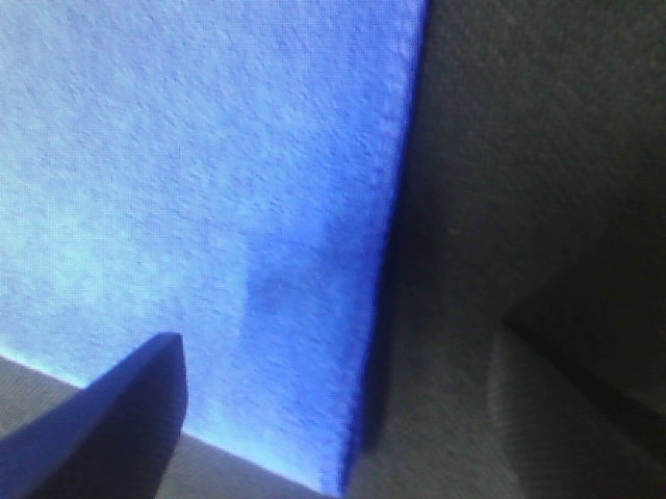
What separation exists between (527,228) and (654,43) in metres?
0.040

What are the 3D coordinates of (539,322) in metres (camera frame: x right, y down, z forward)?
(0.044, 0.020, 0.113)

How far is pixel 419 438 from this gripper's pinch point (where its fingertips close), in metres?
0.033

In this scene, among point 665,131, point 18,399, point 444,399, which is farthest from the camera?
point 18,399

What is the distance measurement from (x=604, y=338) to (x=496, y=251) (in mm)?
28

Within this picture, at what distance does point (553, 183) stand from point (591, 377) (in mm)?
37

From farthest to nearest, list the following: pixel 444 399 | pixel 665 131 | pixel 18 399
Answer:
pixel 18 399 → pixel 444 399 → pixel 665 131

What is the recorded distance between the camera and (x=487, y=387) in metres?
0.122

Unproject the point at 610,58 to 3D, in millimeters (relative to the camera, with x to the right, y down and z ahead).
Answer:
(50, -31, 95)

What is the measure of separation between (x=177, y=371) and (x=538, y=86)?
3.72 inches

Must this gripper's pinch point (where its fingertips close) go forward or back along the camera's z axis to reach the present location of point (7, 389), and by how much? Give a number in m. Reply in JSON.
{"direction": "forward", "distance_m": 0.069}

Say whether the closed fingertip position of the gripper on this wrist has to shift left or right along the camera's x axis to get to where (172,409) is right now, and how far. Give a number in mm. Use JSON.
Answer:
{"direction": "left", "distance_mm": 34}

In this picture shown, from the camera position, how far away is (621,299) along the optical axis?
0.105m

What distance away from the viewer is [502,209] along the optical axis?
110 millimetres

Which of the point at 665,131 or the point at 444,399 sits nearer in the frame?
the point at 665,131

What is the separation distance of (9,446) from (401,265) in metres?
0.079

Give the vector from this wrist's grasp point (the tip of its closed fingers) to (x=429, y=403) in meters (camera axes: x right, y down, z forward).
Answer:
(0.024, 0.011, 0.009)

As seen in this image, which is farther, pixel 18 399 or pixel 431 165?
pixel 18 399

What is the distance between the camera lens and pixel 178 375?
11.4 cm

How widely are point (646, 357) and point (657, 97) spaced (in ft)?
0.168

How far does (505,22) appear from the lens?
0.327ft

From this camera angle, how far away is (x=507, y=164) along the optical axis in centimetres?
10.7

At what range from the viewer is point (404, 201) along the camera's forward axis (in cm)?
11.5

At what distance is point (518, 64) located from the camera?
101mm

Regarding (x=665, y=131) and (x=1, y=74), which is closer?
(x=665, y=131)

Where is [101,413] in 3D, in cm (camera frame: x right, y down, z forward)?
(-3.6, 2.9, 8.3)

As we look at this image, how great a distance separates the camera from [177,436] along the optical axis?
11.3 cm
